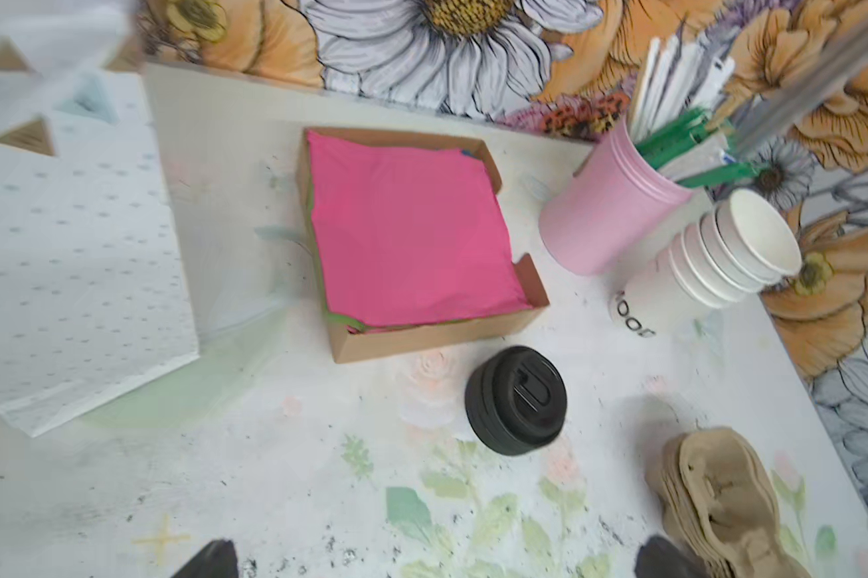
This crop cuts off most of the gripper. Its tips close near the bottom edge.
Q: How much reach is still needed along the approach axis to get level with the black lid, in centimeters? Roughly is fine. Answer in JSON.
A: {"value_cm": 25}
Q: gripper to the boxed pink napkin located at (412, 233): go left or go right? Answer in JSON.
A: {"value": "left"}
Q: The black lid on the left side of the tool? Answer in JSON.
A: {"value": false}
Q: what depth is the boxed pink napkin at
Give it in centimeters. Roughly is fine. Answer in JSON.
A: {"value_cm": 44}
